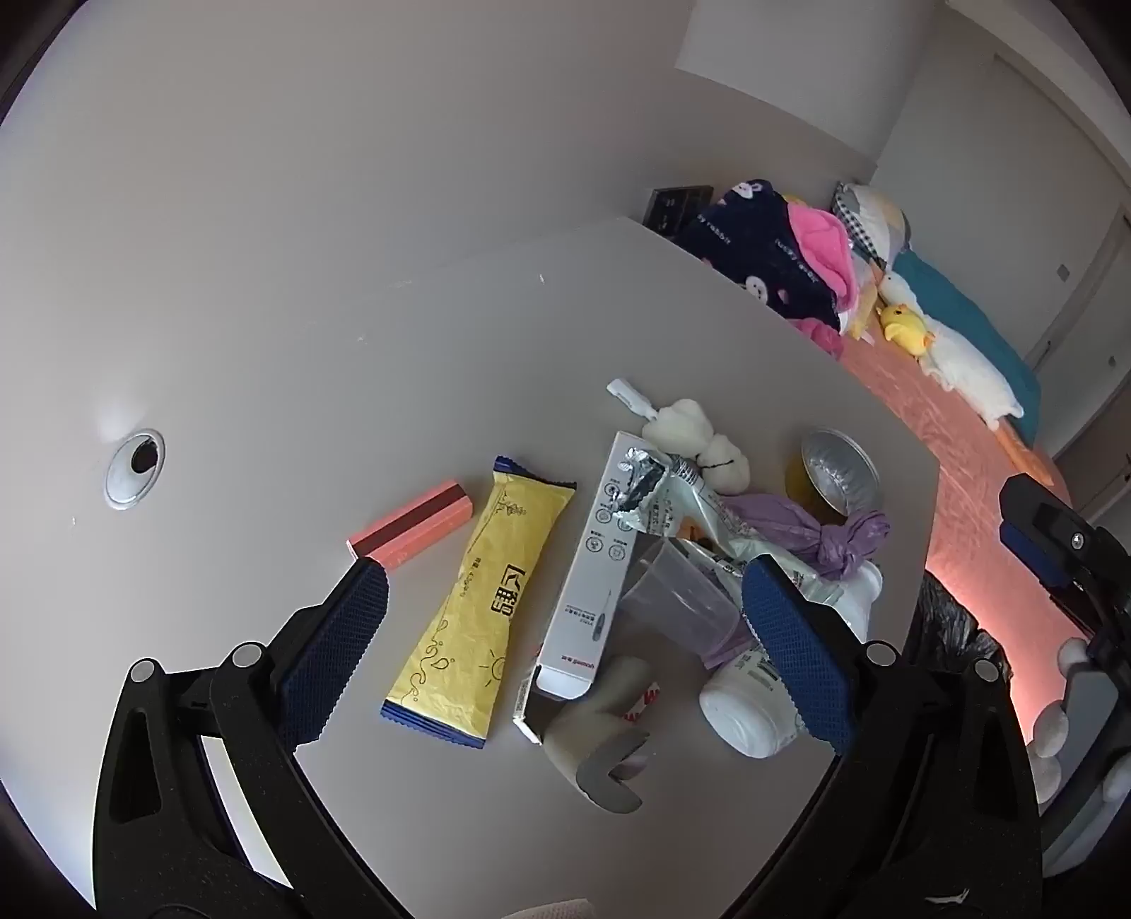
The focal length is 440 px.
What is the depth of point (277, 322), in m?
0.266
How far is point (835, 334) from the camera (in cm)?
49.5
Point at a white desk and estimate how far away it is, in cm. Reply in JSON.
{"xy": [297, 340], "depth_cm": 27.9}
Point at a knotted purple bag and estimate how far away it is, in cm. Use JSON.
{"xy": [813, 531], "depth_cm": 21.6}
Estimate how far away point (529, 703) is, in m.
0.171
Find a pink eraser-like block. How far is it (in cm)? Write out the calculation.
Location: (413, 520)
Edges: (400, 507), (424, 549)
Span in the image = √((424 − 400)² + (549 − 507)²) = 48 px
Real span ≈ 2.4 cm
Distance from the camera = focal length × real span ÷ span in the image = 440 × 2.4 ÷ 48 = 22.0 cm
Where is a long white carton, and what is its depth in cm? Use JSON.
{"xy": [597, 566], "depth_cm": 20.1}
